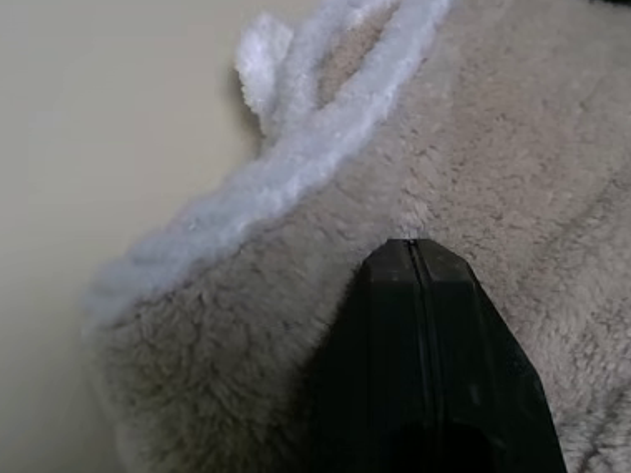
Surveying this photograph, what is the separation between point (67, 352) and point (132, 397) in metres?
0.032

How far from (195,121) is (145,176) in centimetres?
1.9

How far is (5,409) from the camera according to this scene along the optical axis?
12.3cm

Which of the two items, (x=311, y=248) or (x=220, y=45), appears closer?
(x=311, y=248)

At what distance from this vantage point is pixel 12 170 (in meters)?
0.150

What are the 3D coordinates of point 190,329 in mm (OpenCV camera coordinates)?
(-19, 15, 105)

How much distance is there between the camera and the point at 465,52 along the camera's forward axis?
0.135m

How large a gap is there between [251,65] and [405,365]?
80 millimetres

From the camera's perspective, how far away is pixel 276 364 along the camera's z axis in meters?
0.104

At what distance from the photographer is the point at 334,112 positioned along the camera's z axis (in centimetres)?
12.4

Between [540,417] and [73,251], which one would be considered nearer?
[540,417]

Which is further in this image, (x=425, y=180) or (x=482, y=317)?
(x=425, y=180)

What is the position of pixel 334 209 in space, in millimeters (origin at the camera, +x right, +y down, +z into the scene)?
(3, -5, 117)

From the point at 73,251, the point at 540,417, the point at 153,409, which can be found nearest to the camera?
the point at 540,417

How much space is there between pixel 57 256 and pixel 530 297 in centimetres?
9.5

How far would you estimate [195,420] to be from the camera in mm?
102

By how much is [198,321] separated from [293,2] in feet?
0.369

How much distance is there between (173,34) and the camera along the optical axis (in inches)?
6.87

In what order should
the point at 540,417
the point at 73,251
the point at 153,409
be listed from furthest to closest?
the point at 73,251
the point at 153,409
the point at 540,417

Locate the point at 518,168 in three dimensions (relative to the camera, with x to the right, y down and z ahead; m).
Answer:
(0.040, -0.013, 0.127)

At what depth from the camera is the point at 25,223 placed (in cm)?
14.3

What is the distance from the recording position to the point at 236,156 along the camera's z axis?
0.155m
